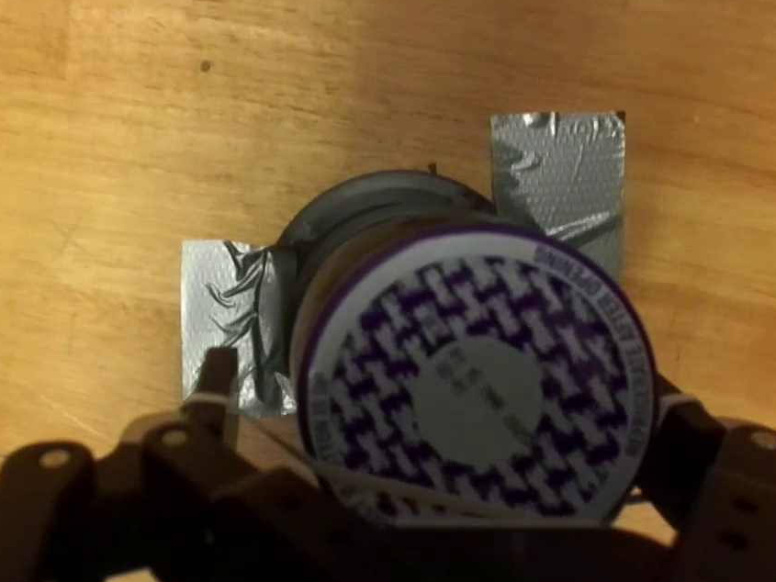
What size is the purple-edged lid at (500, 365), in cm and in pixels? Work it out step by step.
Physical span ≈ 6.8 cm
Endpoints: (319, 320), (655, 405)
Apparent span = √((655 − 319)² + (405 − 320)²) = 347 px
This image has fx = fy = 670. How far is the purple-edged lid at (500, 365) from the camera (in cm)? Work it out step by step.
Distance = focal length × physical span ÷ apparent span = 670 × 6.8 ÷ 347 = 13.1 cm
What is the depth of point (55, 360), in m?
0.268
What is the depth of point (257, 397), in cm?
26.5
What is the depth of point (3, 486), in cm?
10.1
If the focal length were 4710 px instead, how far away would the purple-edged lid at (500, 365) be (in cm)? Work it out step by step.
Distance = focal length × physical span ÷ apparent span = 4710 × 6.8 ÷ 347 = 92.3 cm
